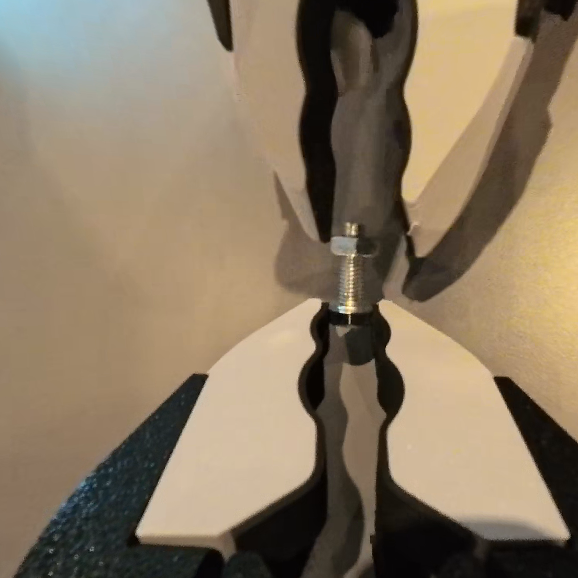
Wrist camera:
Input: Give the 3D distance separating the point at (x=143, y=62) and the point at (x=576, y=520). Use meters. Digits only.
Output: 0.284
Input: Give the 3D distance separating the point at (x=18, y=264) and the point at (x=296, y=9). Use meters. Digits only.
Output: 0.218
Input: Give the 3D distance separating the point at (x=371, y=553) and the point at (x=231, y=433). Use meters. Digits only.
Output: 0.077
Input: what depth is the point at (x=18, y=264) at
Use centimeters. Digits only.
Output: 26.2
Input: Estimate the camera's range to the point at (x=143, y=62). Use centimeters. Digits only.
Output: 26.1
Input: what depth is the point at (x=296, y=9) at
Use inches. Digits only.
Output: 4.4
